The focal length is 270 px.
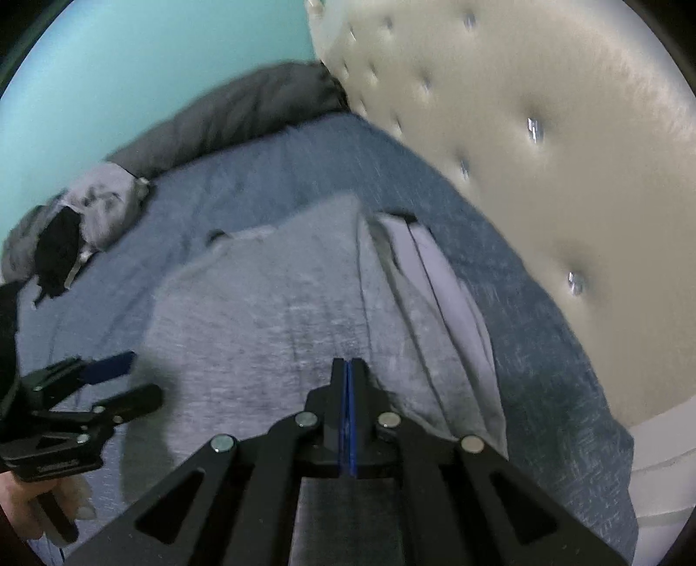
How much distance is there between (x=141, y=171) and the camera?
1.885 ft

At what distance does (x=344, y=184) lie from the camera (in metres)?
0.396

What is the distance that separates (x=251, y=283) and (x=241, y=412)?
0.316ft

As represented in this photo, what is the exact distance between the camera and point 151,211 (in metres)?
0.535

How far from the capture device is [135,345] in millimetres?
294

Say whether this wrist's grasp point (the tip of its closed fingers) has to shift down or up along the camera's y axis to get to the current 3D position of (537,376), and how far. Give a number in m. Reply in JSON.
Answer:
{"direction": "down", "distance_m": 0.028}

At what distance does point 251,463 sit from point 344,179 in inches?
16.54

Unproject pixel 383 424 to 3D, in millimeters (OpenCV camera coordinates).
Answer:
(11, 39, 76)

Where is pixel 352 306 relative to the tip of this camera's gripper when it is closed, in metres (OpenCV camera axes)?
(0.001, -0.032, 0.028)

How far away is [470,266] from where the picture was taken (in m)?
0.256

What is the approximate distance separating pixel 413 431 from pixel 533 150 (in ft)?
0.875

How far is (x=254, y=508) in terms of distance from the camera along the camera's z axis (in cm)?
4.4

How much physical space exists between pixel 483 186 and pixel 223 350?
0.331m

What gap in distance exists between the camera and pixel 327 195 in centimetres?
39.1

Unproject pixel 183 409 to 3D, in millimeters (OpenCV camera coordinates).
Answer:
(-102, 68, 133)

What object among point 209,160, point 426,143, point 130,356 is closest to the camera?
point 130,356

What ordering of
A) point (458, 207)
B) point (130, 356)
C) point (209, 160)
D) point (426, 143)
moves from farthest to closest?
point (209, 160), point (426, 143), point (458, 207), point (130, 356)

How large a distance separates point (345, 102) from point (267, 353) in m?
0.721

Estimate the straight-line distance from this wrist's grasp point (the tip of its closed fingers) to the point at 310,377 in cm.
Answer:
2.2

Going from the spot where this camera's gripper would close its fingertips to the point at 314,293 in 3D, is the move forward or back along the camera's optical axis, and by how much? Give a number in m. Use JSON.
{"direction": "forward", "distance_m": 0.041}

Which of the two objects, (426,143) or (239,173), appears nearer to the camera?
(426,143)

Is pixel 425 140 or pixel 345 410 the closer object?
pixel 345 410

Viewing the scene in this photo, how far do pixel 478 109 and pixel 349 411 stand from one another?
32.9 cm

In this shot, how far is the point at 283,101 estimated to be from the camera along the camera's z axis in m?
0.556

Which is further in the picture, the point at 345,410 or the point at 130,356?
the point at 130,356

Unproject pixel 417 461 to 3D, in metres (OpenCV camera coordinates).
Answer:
(0.018, 0.043, 0.060)

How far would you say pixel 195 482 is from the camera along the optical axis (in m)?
0.051
